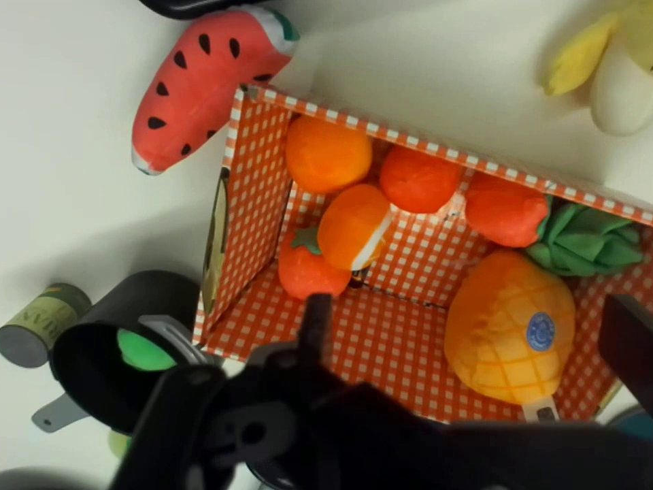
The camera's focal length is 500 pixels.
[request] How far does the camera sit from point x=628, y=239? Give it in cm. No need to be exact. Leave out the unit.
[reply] 29
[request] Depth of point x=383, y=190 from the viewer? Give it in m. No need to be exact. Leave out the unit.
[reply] 0.32
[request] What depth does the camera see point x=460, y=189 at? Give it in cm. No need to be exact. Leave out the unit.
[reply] 35
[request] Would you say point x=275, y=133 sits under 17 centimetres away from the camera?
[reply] No
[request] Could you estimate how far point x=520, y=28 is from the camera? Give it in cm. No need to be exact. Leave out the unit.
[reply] 30
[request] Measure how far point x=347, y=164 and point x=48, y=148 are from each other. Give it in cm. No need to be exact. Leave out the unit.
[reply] 24
